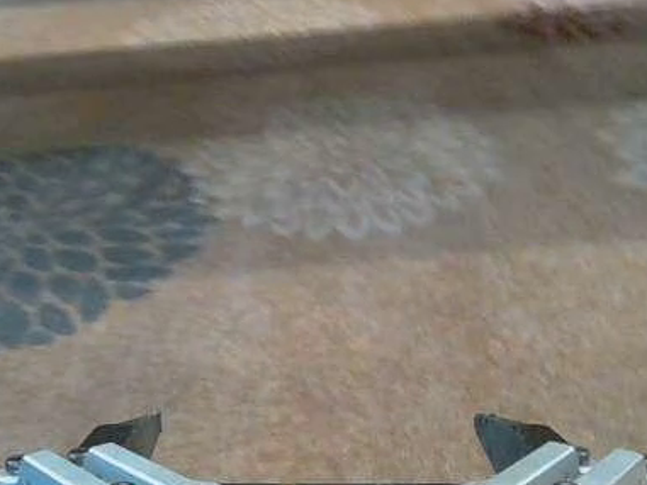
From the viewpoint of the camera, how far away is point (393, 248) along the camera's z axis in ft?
1.93

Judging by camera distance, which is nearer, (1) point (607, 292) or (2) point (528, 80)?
(1) point (607, 292)

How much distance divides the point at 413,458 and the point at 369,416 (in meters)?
0.04

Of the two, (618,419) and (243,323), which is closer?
(618,419)

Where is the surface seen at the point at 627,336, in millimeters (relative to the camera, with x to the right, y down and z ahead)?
(215, 67, 481)

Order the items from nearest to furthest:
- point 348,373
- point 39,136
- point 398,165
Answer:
point 348,373
point 398,165
point 39,136

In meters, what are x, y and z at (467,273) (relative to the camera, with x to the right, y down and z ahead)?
(0.117, 0.026, 0.552)

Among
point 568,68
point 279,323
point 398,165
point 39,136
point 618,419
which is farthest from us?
point 568,68

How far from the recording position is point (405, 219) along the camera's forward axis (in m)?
0.63

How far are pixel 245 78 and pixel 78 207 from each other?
384 mm

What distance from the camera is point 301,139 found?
0.79 meters

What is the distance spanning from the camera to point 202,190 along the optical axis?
69.4cm

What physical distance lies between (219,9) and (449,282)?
96.7 cm

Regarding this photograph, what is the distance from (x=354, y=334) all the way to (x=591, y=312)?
0.586 feet

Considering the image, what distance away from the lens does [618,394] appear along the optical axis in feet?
1.43

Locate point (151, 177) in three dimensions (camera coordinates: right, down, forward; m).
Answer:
(-0.190, -0.072, 0.728)

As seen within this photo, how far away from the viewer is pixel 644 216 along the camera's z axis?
61.4 cm

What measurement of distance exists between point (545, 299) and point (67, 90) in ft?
2.52

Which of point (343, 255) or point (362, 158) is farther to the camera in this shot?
point (362, 158)

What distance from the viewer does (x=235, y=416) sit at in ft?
1.42

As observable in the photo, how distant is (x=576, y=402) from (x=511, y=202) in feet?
0.83

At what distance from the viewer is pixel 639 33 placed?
1044mm

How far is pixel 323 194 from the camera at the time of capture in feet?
2.21
